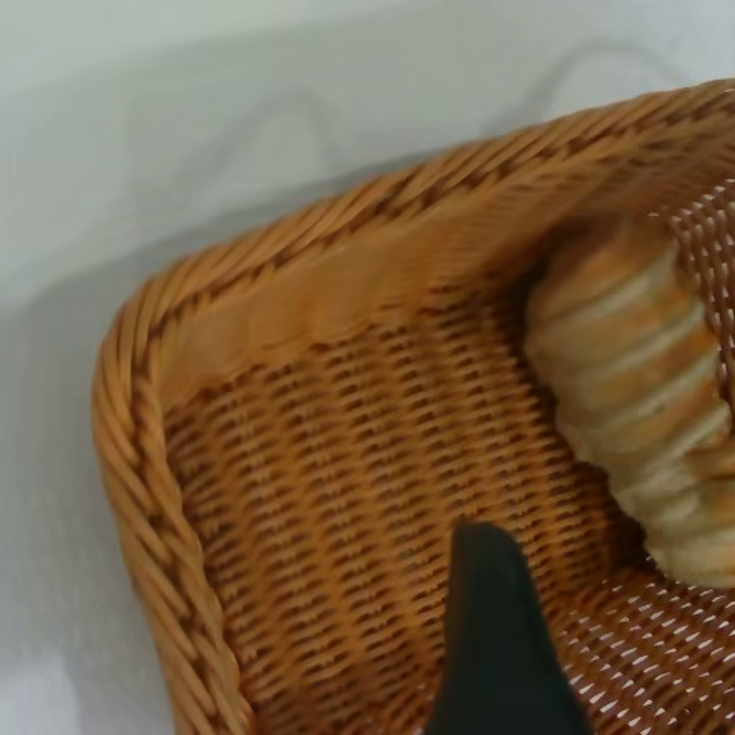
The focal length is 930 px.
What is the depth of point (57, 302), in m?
0.29
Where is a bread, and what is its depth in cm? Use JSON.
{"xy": [620, 340], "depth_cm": 31.9}
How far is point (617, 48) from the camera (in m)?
0.39
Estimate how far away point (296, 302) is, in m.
0.27
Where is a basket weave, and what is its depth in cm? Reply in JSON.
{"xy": [317, 394], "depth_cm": 31.6}
